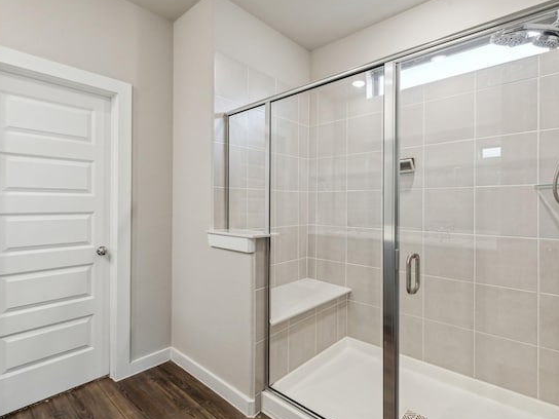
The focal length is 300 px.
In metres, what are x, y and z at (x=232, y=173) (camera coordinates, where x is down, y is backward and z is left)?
(-0.25, -2.10, 0.32)

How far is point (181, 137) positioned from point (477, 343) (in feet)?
7.87

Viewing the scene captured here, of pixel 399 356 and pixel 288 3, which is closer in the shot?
pixel 399 356

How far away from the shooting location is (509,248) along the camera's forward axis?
5.61 ft

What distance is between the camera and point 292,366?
1934 millimetres

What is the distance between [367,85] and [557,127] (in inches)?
37.4

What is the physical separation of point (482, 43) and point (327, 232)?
1267mm

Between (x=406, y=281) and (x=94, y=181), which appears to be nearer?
(x=406, y=281)

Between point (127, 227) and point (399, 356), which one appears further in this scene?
point (127, 227)

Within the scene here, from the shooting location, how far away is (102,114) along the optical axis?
2056mm

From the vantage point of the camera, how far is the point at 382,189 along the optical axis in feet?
4.67

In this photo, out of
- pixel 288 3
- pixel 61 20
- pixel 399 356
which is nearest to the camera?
pixel 399 356

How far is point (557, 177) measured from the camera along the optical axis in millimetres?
1530

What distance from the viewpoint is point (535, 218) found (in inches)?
64.2

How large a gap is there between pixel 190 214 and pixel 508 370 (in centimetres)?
221

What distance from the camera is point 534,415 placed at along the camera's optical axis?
167 centimetres

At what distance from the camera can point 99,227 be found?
206cm

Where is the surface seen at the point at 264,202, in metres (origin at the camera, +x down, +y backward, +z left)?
(-0.04, -1.97, 0.10)

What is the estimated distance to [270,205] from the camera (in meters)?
1.95

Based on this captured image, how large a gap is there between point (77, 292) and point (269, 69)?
2.12m

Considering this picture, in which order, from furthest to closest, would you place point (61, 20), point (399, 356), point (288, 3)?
point (288, 3) → point (61, 20) → point (399, 356)

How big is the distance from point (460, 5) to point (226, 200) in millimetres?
2013

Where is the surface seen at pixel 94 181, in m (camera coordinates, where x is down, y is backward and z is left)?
(-0.19, -2.03, 1.24)
